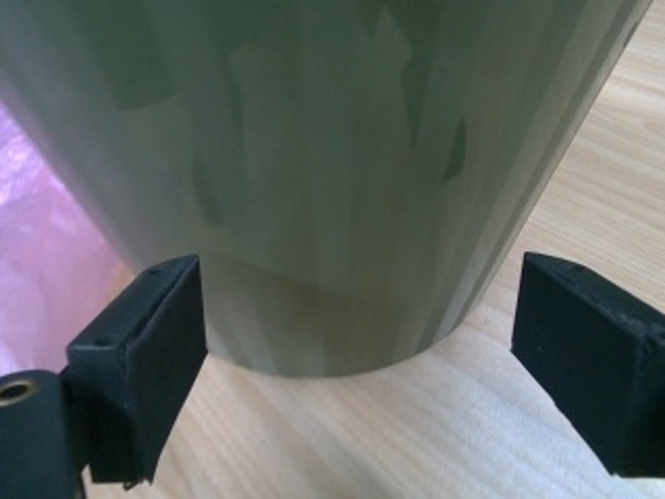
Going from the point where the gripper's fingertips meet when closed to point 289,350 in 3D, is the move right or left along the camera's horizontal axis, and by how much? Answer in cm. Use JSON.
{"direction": "left", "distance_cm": 2.0}

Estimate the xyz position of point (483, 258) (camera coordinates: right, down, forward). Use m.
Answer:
(0.046, 0.003, 0.139)

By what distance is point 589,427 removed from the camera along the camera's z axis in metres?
0.07

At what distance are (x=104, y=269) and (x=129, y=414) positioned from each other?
15.6cm

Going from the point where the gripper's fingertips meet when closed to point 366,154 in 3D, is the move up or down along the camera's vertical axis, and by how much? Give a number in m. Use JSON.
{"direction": "up", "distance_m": 0.025}

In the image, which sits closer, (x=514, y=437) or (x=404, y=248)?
(x=404, y=248)

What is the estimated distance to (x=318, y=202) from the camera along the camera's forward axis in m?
0.10

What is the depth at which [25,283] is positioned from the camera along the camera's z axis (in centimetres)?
19.2

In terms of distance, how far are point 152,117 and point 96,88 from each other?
1.1cm

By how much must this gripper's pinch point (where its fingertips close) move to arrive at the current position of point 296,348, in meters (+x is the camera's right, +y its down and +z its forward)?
(-0.018, 0.025, 0.033)

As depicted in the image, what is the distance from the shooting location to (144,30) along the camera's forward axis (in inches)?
2.89

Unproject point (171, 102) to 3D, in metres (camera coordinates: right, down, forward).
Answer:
(-0.030, -0.027, 0.083)

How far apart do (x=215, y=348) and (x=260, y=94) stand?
0.11m

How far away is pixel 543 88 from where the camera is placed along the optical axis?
92 millimetres

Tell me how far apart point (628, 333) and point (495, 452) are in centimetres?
9.7

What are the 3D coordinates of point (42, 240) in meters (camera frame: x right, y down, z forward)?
(-0.134, -0.004, 0.204)

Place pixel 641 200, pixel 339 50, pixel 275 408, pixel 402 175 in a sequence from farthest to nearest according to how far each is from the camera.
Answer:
pixel 641 200
pixel 275 408
pixel 402 175
pixel 339 50

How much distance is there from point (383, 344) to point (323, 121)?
3.46 inches

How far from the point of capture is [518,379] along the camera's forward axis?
16.2 cm

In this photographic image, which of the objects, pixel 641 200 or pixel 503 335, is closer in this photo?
pixel 503 335

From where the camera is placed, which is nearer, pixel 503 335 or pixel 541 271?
pixel 541 271

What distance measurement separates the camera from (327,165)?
92 mm

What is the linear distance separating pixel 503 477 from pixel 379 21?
0.14 metres

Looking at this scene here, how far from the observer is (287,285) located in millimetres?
121

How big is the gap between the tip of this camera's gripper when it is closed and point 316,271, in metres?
0.01

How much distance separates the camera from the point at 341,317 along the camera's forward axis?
133mm

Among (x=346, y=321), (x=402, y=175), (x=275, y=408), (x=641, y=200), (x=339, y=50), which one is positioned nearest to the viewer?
(x=339, y=50)
